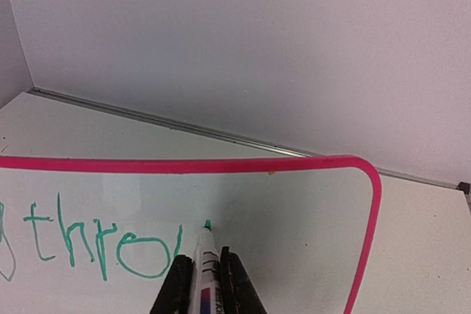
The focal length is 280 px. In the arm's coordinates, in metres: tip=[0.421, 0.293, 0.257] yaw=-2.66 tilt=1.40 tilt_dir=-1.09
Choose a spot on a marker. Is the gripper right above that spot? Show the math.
Marker: at (204, 259)
Going straight down, the gripper lands at: (210, 266)
Error right in the picture ~ -0.002 m
Error up in the picture ~ -0.001 m
Picture right, in the arm's axes = (cos(yaw), sin(yaw)) = (cos(-2.66), sin(-2.66)) = (-0.886, -0.463)
Picture up, in the arm's axes = (-sin(yaw), cos(yaw)) = (0.463, -0.886)
Move = error right * picture right + error up * picture up = -0.002 * (-0.886, -0.463) + (-0.001) * (0.463, -0.886) = (0.001, 0.002) m
Target = tip + move = (0.421, 0.293) + (0.001, 0.002) = (0.422, 0.295) m
Length of the move = sqrt(0.001**2 + 0.002**2) = 0.002 m
Lined up (within 0.02 m)? 0.002 < 0.02, so yes
